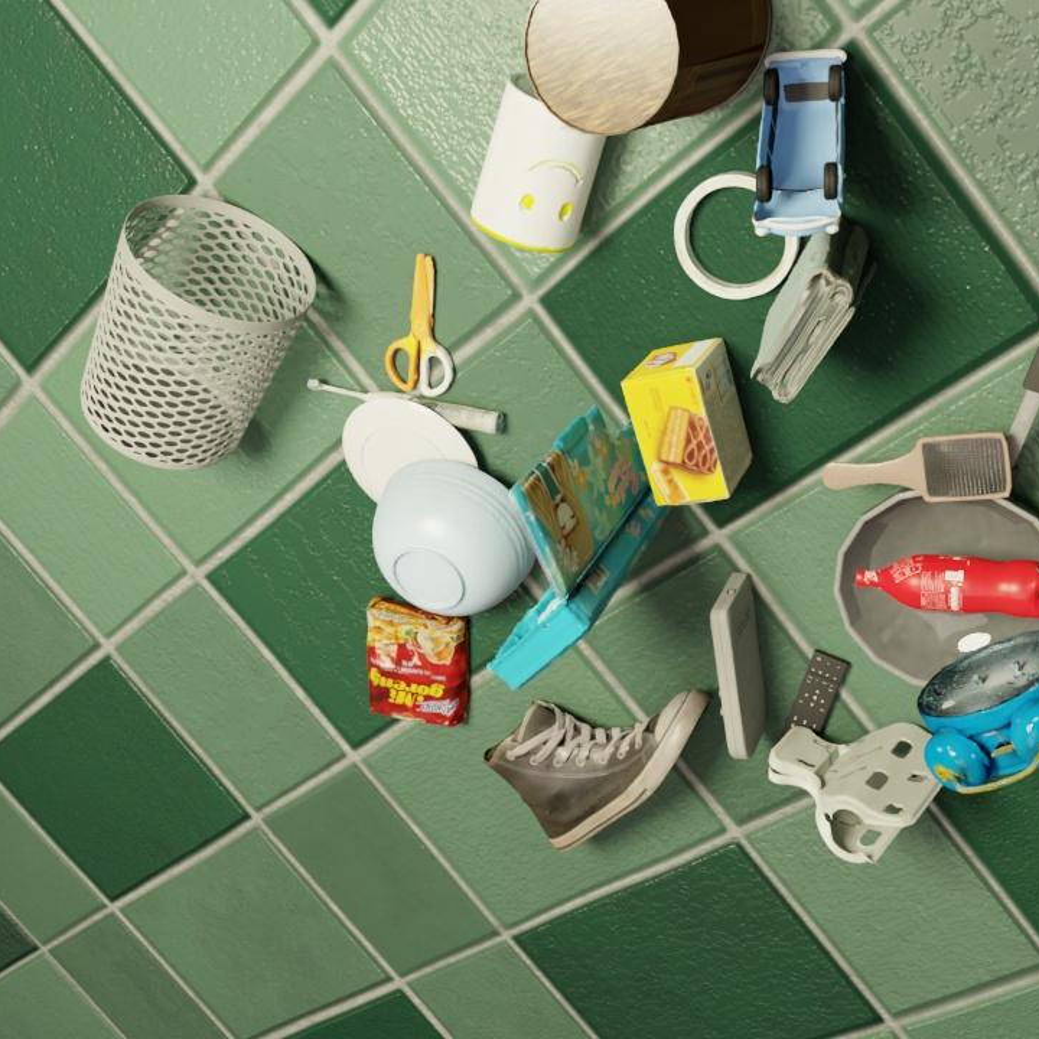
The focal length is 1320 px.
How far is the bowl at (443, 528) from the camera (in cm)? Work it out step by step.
Endpoints: (372, 547), (535, 547)
Physical span ≈ 14.2 cm
Apparent span = 535 - 372 = 163 px
Distance = focal length * physical span / apparent span = 1320 * 14.2 / 163 = 115.0 cm
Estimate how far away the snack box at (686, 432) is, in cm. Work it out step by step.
Endpoints: (669, 345), (710, 502)
Physical span ≈ 12.5 cm
Apparent span = sqrt((710 - 669)^2 + (502 - 345)^2) = 162 px
Distance = focal length * physical span / apparent span = 1320 * 12.5 / 162 = 101.9 cm
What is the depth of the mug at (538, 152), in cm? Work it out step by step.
Endpoints: (527, 76), (482, 230)
Physical span ≈ 11.8 cm
Apparent span = sqrt((527 - 482)^2 + (230 - 76)^2) = 160 px
Distance = focal length * physical span / apparent span = 1320 * 11.8 / 160 = 97.4 cm
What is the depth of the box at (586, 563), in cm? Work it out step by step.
Endpoints: (637, 448), (488, 667)
Physical span ≈ 20.3 cm
Apparent span = sqrt((637 - 488)^2 + (667 - 448)^2) = 265 px
Distance = focal length * physical span / apparent span = 1320 * 20.3 / 265 = 101.1 cm
